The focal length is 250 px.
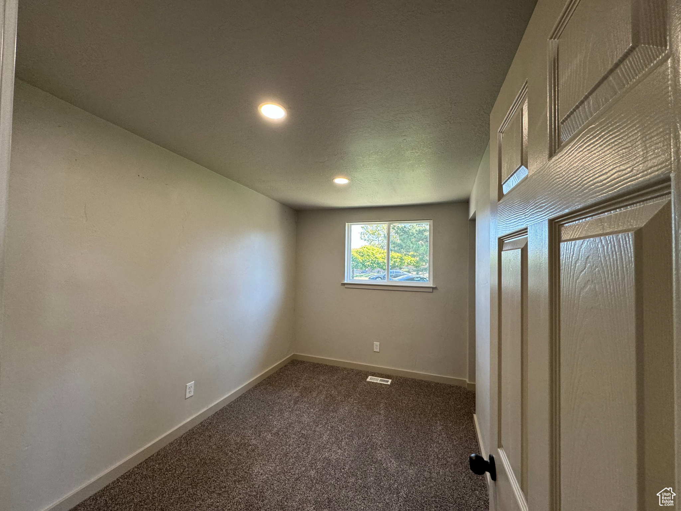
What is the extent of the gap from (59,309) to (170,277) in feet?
2.05

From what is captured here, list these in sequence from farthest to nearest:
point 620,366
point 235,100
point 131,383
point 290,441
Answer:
point 290,441
point 131,383
point 235,100
point 620,366

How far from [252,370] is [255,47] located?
2.88 metres

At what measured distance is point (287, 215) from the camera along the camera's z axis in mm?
3504

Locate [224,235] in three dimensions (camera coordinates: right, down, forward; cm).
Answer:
(-111, -20, 243)

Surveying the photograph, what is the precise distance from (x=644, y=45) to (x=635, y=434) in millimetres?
403

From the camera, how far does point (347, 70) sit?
3.30ft

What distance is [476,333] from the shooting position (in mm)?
2371

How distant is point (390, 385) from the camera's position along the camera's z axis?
2.96 meters

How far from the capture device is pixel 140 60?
0.99 metres

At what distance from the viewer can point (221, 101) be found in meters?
1.21

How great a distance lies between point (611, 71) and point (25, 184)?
6.68 feet

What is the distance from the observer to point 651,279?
9.9 inches

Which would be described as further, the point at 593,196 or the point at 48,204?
the point at 48,204

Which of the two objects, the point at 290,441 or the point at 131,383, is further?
the point at 290,441

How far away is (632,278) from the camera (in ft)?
0.89

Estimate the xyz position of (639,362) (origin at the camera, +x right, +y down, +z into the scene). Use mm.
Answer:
(311, 111, 265)

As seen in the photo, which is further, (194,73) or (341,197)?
(341,197)

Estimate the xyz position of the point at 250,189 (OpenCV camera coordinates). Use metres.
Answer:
(-0.96, -0.71, 2.74)

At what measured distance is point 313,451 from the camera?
1890mm

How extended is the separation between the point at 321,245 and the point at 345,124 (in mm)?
2332

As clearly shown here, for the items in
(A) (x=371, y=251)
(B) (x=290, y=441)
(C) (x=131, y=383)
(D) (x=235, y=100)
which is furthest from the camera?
(A) (x=371, y=251)

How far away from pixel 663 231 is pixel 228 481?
2235 mm
